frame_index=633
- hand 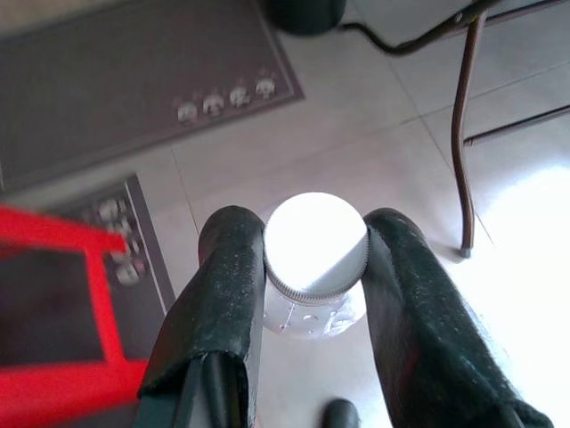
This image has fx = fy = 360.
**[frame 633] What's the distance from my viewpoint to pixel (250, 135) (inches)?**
about 33.4 inches

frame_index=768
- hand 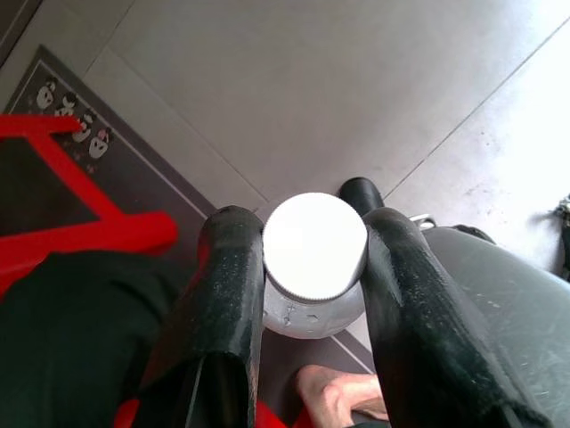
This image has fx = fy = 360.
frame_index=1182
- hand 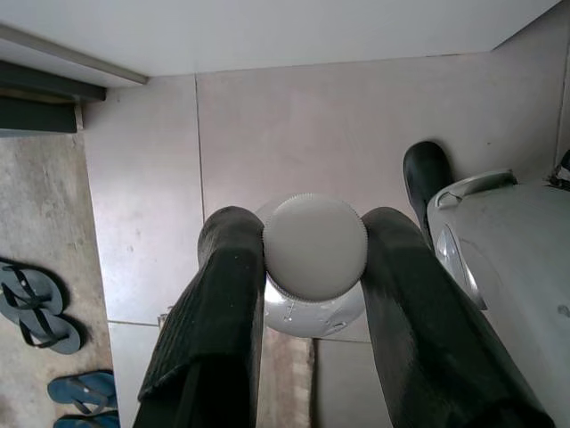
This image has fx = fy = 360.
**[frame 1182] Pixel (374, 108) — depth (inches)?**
about 23.5 inches

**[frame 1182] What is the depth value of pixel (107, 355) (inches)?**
about 34.6 inches

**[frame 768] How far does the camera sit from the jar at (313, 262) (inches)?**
about 3.5 inches

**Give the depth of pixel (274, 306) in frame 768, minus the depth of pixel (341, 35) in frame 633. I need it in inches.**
-31.7 inches

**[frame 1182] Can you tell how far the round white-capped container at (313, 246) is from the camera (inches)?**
about 3.4 inches

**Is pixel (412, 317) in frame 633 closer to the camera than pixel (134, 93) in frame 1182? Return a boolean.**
true

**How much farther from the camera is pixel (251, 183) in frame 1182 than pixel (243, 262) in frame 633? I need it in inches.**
23.4 inches

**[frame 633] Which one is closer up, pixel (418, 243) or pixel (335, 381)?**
pixel (418, 243)

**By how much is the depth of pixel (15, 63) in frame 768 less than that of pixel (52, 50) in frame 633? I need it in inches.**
7.5 inches

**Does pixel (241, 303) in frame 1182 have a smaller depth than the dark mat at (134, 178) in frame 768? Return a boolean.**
true

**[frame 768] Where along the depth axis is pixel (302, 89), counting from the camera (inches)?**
about 24.5 inches

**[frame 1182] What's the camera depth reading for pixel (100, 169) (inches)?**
about 28.6 inches

